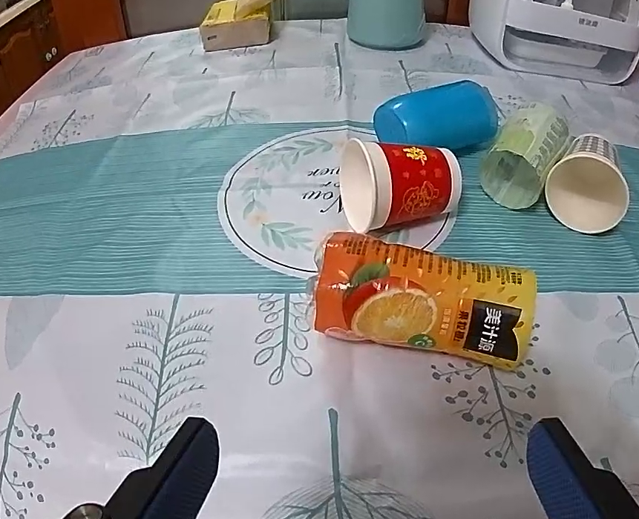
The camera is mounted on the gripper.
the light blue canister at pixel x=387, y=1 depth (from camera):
54.9 cm
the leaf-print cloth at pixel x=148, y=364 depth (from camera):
27.7 cm
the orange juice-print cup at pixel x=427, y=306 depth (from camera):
23.7 cm
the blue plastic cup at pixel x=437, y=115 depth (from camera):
37.9 cm
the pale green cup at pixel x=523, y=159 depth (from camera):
32.5 cm
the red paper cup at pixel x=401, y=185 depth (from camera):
31.0 cm
